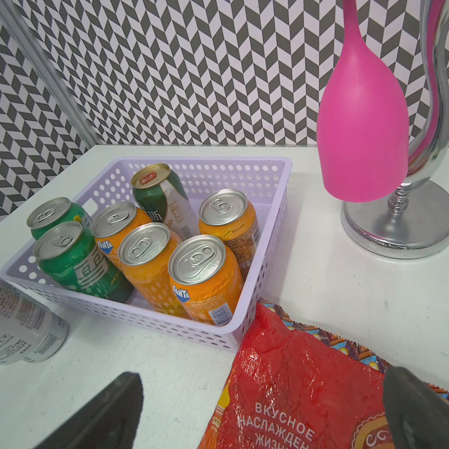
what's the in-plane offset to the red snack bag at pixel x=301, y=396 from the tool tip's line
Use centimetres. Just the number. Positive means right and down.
[4.4, 12.1]
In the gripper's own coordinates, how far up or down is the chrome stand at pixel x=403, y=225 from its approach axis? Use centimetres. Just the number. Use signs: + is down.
4.8
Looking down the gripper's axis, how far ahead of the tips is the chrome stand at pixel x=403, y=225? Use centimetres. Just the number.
23.3
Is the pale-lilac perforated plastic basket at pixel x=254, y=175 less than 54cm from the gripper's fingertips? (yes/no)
yes
